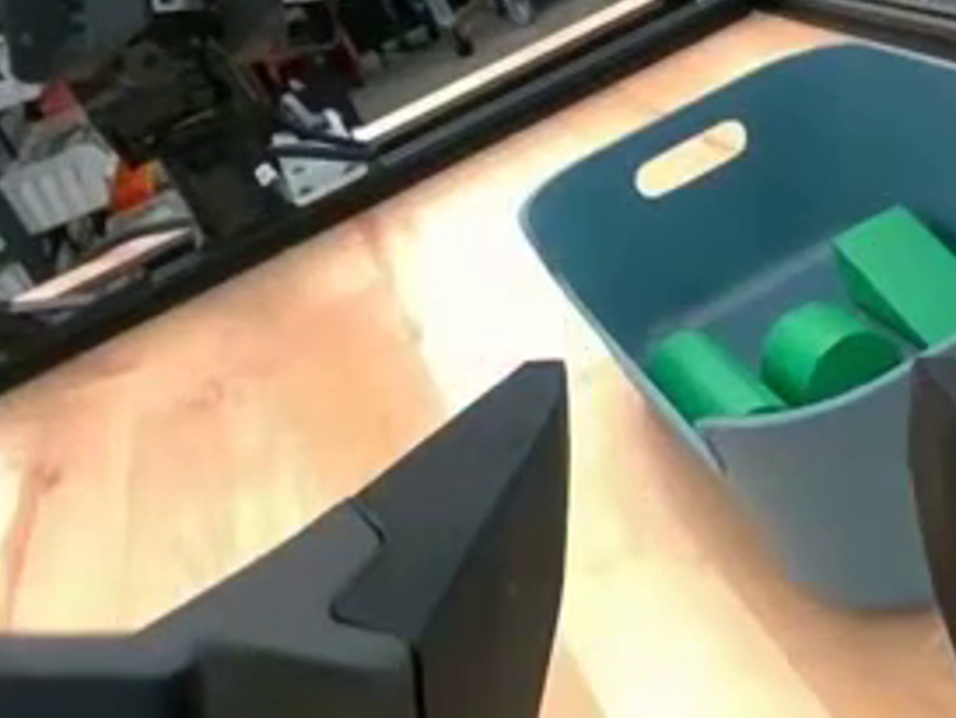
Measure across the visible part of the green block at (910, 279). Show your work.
True size ≈ 3.4 cm
Opposite edges: (874, 316), (943, 246)
Apparent size = √((943 - 874)² + (316 - 246)²) = 98 px
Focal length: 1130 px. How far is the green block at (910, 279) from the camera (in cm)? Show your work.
Depth = focal length · true size / apparent size = 1130 · 3.4 / 98 = 39.2 cm
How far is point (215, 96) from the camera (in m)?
0.65
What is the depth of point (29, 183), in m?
2.59
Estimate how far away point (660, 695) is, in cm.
28.8
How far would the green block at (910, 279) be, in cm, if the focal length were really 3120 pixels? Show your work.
Depth = focal length · true size / apparent size = 3120 · 3.4 / 98 = 108.2 cm
